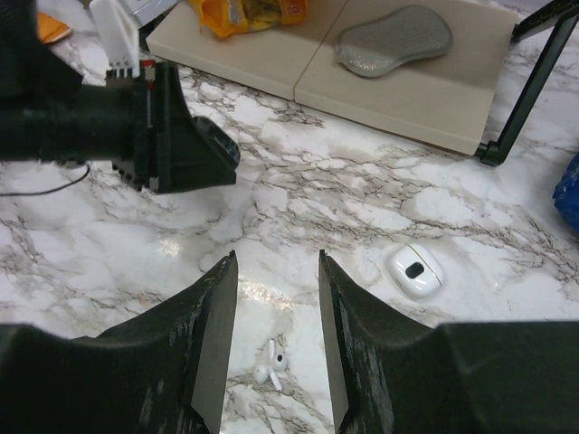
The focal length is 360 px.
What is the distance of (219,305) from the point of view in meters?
0.114

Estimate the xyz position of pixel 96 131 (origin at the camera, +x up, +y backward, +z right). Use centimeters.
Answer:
(6.1, -24.6, -13.7)

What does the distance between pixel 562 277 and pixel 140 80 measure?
43.4 cm

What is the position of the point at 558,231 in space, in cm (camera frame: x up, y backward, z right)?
(-1.3, -38.4, 29.2)

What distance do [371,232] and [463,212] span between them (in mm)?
108

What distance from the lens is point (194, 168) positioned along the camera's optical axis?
1.009 feet

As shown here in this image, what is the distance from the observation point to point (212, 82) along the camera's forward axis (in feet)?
1.618

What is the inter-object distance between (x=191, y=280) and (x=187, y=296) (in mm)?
295

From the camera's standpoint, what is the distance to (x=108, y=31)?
249mm

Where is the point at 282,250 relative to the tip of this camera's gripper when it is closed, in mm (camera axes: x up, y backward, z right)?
(-14, -241, -4)

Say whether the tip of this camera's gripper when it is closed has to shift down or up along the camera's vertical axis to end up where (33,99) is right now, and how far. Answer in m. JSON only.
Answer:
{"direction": "up", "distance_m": 0.095}

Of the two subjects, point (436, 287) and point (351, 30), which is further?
point (351, 30)

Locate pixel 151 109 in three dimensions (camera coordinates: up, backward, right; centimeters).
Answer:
(8.1, -26.1, -10.4)

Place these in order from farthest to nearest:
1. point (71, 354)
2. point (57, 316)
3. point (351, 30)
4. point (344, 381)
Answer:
point (351, 30) → point (57, 316) → point (344, 381) → point (71, 354)

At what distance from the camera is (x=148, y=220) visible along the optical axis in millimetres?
413

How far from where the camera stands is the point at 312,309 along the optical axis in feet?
1.191

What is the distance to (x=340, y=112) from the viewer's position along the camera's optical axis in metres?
0.445

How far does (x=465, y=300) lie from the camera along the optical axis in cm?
35.9

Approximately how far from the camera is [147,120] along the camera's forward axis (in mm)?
257

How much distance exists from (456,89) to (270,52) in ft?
0.796

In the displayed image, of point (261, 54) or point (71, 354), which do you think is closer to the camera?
point (71, 354)

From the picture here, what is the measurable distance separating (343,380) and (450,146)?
39.0 centimetres

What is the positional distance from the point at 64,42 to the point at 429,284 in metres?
0.622

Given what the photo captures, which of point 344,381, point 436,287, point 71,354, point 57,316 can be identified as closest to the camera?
point 71,354

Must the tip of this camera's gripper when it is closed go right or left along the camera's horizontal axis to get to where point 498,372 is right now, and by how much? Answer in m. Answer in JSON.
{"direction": "right", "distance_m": 0.025}

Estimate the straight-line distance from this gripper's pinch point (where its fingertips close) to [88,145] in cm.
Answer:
18.4

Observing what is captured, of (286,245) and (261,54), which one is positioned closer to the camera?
(286,245)
